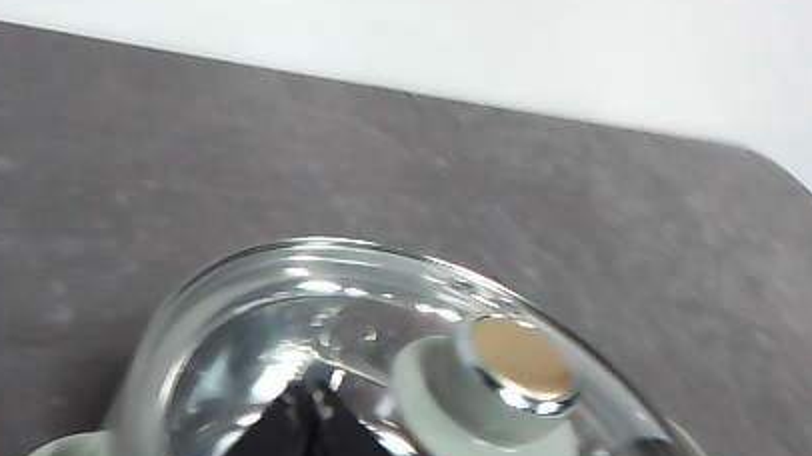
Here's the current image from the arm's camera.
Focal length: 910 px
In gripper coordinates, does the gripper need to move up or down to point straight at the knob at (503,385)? down
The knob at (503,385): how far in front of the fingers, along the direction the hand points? 13.6 centimetres
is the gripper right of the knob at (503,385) no
